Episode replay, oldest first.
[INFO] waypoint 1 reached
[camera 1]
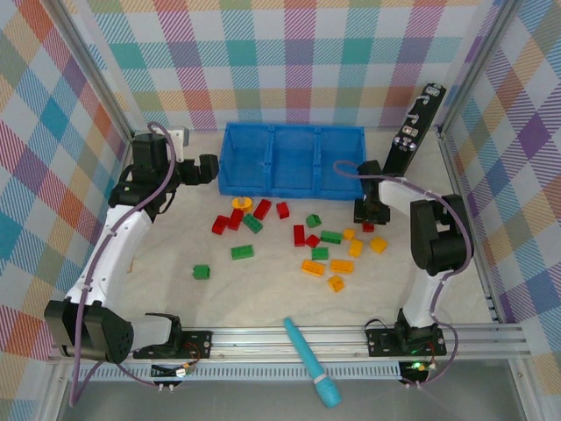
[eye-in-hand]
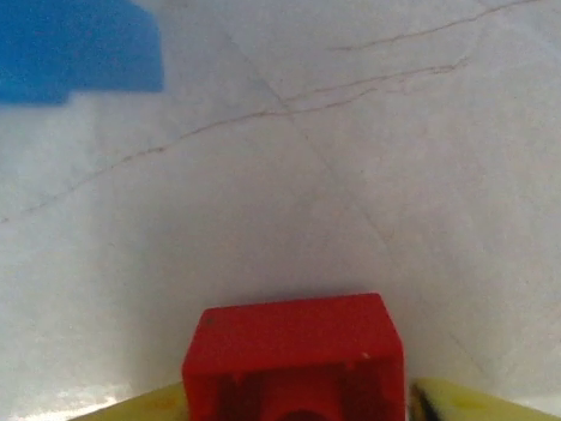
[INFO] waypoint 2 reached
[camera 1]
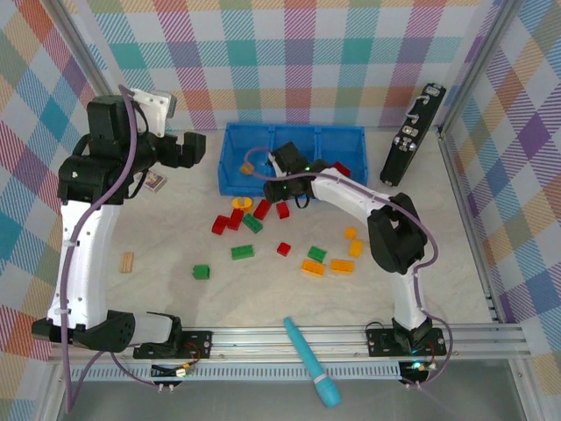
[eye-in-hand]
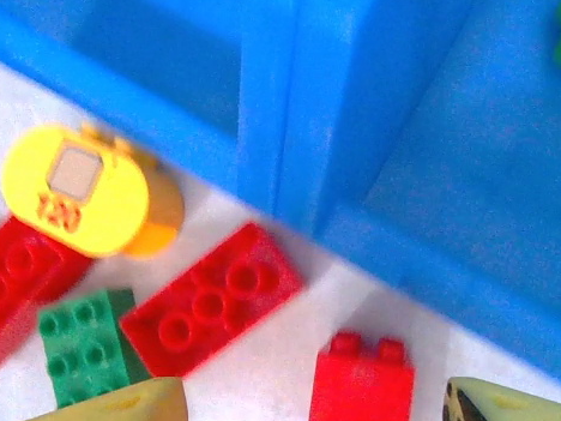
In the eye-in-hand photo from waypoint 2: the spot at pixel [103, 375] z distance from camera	182 mm.
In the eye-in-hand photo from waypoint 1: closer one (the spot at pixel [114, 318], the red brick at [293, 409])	The red brick at [293, 409].
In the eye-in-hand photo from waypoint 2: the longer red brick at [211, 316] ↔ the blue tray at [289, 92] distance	101 mm.
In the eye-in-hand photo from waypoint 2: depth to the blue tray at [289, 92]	99 mm.
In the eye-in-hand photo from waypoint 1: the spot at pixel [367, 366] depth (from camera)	69 mm.
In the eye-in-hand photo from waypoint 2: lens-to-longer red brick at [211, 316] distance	174 mm.
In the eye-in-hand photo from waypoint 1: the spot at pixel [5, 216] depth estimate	86 mm.
